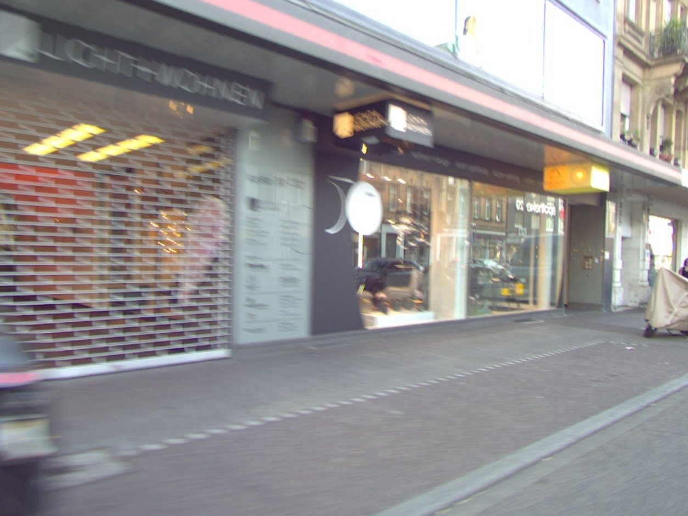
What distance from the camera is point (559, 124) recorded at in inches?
405

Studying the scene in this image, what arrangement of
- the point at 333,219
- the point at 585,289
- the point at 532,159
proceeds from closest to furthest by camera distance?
1. the point at 333,219
2. the point at 532,159
3. the point at 585,289

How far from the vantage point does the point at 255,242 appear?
7.46 meters

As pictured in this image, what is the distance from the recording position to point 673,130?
22.4 m

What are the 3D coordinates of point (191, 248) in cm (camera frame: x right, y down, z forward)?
(-201, -11, 697)

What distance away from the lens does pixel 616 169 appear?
14.3 meters

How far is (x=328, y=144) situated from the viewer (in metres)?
8.45

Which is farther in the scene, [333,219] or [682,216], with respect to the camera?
[682,216]

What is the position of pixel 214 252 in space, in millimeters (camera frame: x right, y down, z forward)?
(-1787, -79, 7323)

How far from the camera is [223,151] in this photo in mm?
7156

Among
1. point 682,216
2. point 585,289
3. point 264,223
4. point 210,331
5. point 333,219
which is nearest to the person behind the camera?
point 210,331

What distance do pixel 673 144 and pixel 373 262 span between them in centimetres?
1310

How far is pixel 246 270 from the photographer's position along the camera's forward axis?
736cm

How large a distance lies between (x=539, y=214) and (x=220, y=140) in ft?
35.6

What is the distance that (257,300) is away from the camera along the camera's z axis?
7.51 meters

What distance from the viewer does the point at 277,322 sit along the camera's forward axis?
778cm

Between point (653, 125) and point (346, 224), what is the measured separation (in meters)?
15.4

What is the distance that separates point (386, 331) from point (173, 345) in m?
3.77

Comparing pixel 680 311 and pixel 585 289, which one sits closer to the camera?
pixel 680 311

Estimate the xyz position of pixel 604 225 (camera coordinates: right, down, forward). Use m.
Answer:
(7.43, -0.90, 16.94)

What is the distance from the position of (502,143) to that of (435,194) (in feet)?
5.56

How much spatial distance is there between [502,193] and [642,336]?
547 centimetres

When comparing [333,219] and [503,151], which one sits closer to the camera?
[333,219]
